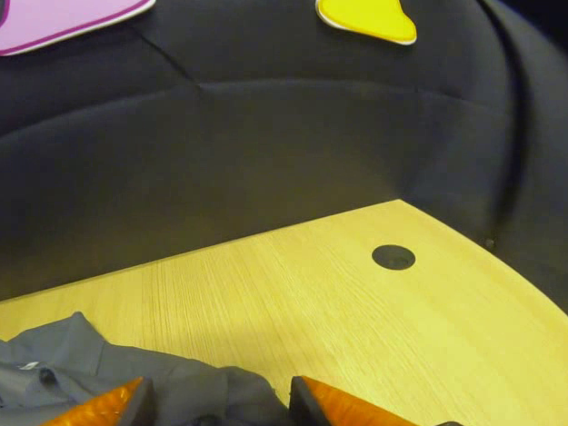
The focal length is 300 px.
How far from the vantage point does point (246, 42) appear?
22.9cm

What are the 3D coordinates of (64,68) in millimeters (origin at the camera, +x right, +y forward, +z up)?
(-166, 164, 152)

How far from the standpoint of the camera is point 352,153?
368mm

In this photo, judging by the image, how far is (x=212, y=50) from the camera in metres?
0.220

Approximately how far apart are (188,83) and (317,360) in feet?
0.941

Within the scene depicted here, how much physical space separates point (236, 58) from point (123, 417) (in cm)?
30.3

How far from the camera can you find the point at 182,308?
0.263 meters

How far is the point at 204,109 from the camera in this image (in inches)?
9.96

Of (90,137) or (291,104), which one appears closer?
(90,137)

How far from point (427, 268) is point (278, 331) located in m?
0.191

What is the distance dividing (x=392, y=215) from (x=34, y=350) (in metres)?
0.502

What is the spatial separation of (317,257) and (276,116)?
0.598 ft

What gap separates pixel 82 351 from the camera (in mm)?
187

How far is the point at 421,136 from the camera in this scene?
16.05 inches

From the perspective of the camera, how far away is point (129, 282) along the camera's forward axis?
0.996 feet

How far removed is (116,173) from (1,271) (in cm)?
22.6

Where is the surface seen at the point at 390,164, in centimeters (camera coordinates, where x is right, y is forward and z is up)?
(16.0, 41.2, 8.5)

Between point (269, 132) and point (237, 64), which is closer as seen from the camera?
point (237, 64)

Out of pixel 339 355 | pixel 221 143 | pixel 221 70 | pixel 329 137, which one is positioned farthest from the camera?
pixel 329 137

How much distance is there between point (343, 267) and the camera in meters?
0.315

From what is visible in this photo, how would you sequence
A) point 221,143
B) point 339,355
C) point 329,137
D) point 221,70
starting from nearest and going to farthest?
point 339,355 → point 221,70 → point 221,143 → point 329,137

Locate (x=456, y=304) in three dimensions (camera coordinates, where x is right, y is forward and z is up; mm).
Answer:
(181, 244, -91)

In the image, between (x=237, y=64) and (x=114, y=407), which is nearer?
(x=114, y=407)
